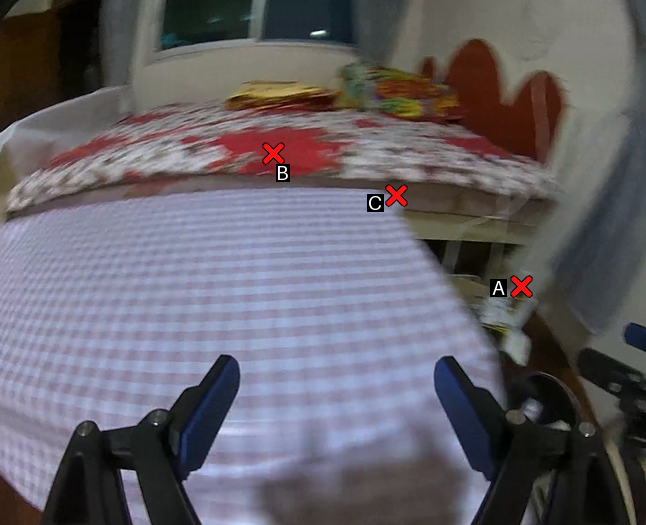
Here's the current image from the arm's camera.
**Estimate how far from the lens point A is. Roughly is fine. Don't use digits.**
ninety-seven centimetres

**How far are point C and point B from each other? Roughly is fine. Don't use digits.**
thirty-three centimetres

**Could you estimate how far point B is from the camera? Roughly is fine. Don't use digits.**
sixty-two centimetres

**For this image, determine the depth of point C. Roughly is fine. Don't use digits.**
seventy centimetres

